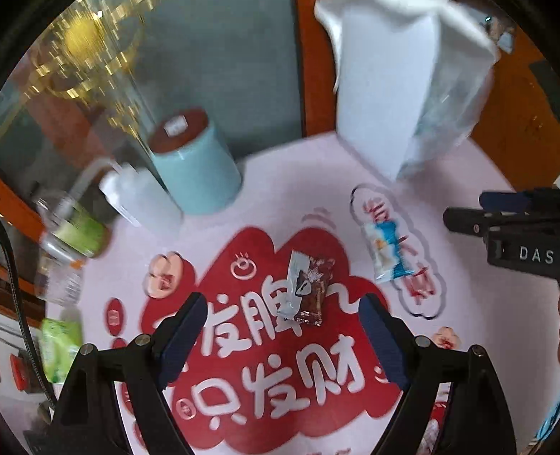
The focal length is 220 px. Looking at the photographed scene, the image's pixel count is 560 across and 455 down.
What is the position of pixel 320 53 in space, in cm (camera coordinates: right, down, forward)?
(6.5, -28.0, 26.7)

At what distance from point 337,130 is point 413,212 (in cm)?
20.8

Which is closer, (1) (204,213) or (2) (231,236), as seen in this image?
(2) (231,236)

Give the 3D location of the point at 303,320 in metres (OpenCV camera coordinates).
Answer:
(0.027, 0.103, 0.227)

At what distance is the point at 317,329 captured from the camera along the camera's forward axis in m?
0.221

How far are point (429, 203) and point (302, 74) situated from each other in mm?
297

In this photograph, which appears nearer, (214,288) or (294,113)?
(214,288)

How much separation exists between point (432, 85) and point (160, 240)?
40.9cm

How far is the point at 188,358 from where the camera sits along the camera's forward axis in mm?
212

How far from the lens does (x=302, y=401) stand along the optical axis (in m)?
0.180

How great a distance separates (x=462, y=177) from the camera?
0.305 meters

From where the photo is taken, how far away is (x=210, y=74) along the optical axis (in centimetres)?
26.4

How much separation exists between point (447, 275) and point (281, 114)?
37.9 cm

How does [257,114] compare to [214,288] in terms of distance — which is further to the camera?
[257,114]

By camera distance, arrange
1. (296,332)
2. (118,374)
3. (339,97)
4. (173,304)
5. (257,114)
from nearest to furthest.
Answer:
(118,374) < (296,332) < (173,304) < (339,97) < (257,114)

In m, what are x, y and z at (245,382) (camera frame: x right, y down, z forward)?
(-0.038, 0.169, 0.197)

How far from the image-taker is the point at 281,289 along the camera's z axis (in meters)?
0.248

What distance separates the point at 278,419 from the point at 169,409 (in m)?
0.203

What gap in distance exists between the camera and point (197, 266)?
0.272m

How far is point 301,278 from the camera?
25.1 cm

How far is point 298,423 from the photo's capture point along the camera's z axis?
0.546 ft

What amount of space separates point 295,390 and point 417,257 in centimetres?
22.1

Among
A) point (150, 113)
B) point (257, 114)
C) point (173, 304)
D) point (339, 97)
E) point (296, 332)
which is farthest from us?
point (257, 114)
